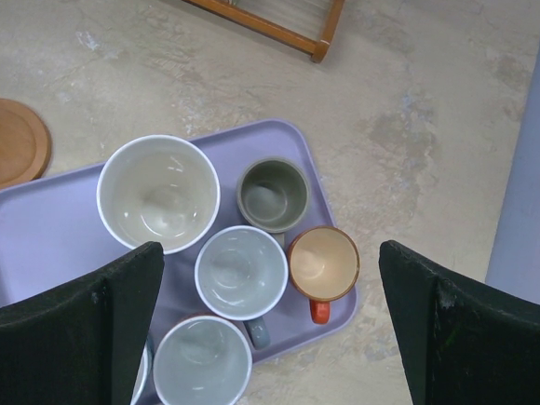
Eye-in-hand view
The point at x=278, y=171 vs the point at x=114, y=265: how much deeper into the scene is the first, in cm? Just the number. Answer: 22.7
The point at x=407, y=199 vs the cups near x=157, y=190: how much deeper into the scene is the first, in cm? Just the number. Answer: 9.2
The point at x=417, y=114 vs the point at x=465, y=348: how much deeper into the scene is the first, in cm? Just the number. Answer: 34.2
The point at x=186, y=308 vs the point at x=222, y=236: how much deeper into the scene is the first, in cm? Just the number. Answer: 6.0
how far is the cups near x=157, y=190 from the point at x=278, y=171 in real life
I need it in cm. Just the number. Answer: 10.9
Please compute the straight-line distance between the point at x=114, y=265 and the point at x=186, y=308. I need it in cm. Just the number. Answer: 24.1
